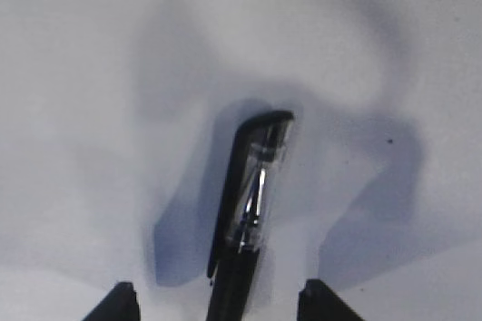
For the fingertips to be even with the pen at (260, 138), the arm must advance 0.6 cm.
To reach the pen, the hand has to go right.
Looking through the wrist camera, the vertical separation between the gripper's forward line and the pen is 4.2 cm up.
